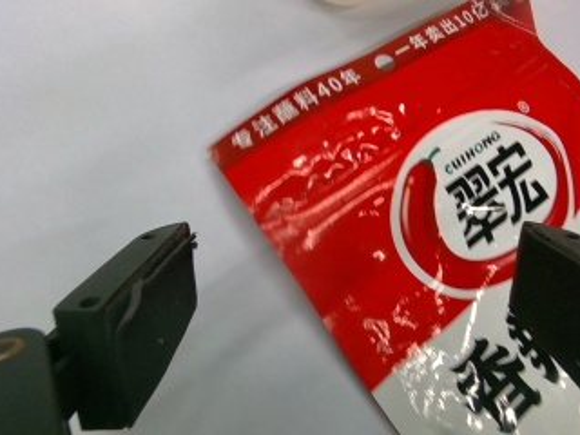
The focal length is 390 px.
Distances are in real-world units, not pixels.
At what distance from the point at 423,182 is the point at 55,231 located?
0.421 feet

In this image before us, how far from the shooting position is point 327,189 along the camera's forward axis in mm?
141

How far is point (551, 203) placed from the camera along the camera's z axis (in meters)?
0.153

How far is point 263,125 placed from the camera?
0.149 metres

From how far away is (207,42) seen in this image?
16.2 centimetres

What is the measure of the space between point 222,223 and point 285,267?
0.027 m

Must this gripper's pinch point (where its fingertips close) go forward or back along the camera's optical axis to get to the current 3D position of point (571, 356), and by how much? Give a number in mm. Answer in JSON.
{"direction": "back", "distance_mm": 39}

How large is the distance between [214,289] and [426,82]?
116 mm

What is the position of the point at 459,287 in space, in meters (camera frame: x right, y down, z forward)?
(0.062, 0.026, 0.141)

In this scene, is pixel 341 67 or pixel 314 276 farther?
pixel 341 67

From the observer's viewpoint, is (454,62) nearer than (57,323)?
No

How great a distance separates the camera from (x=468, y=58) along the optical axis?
0.164m

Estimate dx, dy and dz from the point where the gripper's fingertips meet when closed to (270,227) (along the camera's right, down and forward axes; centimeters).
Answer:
(-2.3, -0.4, 2.7)

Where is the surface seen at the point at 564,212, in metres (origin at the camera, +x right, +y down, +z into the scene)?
(0.112, -0.002, 0.153)

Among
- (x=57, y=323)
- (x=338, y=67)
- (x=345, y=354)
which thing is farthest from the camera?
(x=338, y=67)

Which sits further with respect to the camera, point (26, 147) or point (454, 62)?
point (454, 62)

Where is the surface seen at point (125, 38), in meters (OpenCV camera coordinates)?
(-0.064, -0.070, 0.158)

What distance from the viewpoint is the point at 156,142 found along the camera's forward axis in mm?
146

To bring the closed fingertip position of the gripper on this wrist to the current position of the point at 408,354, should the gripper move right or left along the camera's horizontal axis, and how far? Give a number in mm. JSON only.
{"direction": "right", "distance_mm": 25}

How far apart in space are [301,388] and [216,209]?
67mm

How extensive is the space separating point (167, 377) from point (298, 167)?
3.21 inches

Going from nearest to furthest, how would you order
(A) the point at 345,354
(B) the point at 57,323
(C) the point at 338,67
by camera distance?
1. (B) the point at 57,323
2. (A) the point at 345,354
3. (C) the point at 338,67

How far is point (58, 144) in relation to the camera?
0.142m

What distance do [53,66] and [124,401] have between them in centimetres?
13.5

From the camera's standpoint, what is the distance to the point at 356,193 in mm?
141

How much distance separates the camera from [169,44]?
160 millimetres

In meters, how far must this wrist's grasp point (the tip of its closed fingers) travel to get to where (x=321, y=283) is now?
0.029
